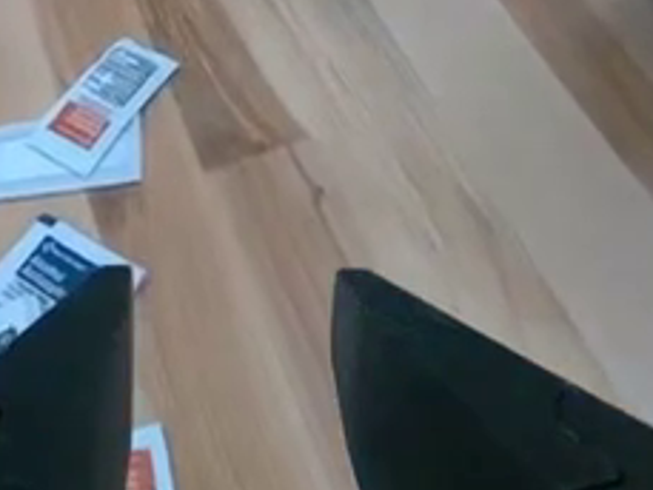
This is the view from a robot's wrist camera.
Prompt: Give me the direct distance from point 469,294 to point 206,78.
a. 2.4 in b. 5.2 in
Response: b. 5.2 in

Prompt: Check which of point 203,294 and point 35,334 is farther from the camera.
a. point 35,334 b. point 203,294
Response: b. point 203,294

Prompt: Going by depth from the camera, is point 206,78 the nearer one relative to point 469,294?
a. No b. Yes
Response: a. No

